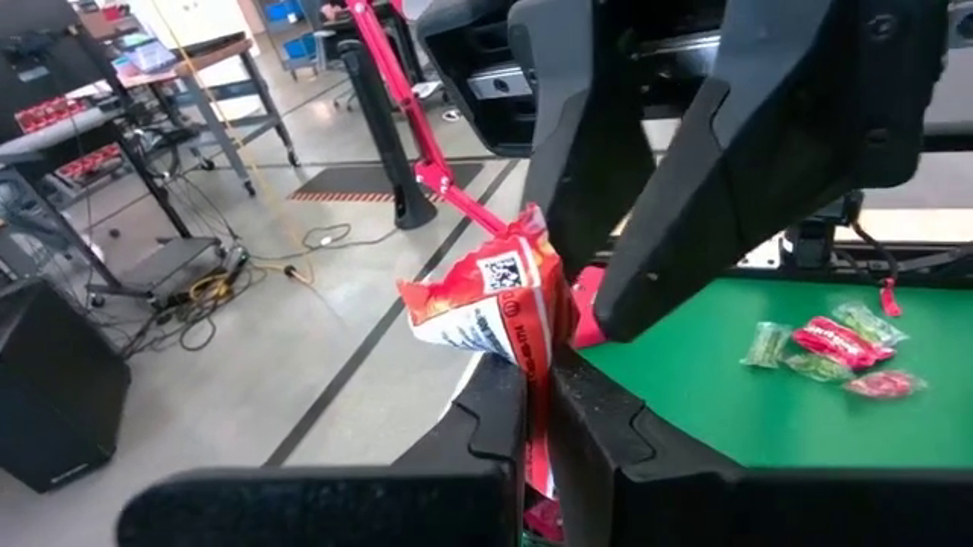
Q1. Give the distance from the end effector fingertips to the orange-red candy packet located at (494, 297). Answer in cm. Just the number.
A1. 2.2

